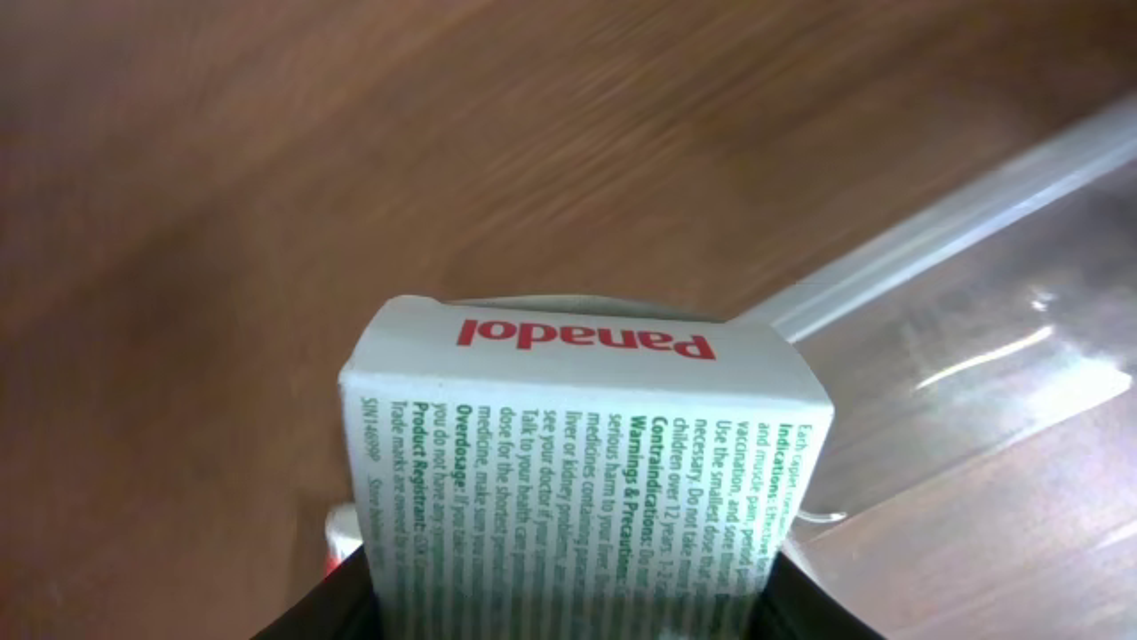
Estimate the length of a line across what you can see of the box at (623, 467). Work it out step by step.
Physical size ≈ 5.1 cm
Endpoints: (352, 467), (812, 467)
Size in the image = 812 - 352 = 460 px
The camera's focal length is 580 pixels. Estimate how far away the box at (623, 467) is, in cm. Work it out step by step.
Depth = focal length × physical size / size in the image = 580 × 5.1 / 460 = 6.4 cm
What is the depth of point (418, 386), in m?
0.06
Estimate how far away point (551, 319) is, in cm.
7.8
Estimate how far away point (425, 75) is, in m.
0.27
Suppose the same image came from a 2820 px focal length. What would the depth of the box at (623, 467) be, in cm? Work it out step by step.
Depth = focal length × physical size / size in the image = 2820 × 5.1 / 460 = 31.3 cm
